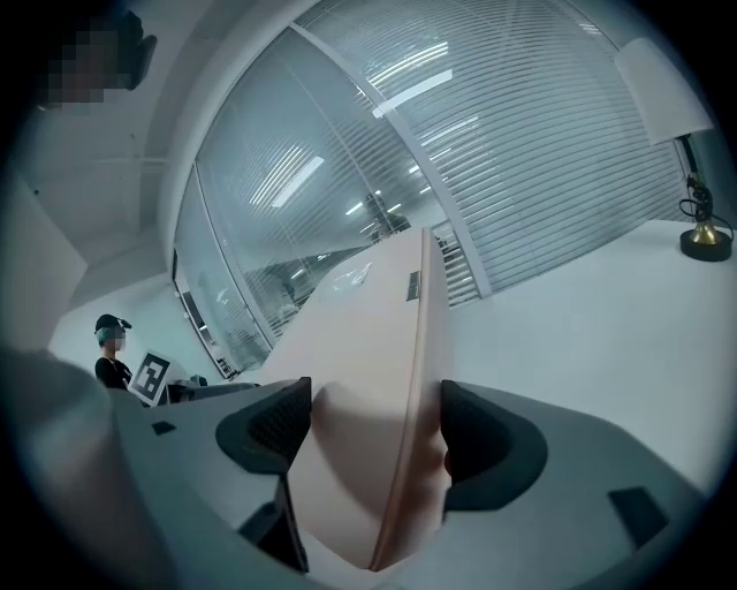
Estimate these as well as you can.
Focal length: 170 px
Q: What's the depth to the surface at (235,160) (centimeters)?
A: 62.2 centimeters.
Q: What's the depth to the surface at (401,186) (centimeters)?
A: 44.5 centimeters.
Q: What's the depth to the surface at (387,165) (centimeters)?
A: 43.6 centimeters.
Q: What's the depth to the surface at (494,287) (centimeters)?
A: 42.4 centimeters.
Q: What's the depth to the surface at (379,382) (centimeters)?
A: 8.2 centimeters.
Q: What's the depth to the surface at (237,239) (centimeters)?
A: 77.4 centimeters.
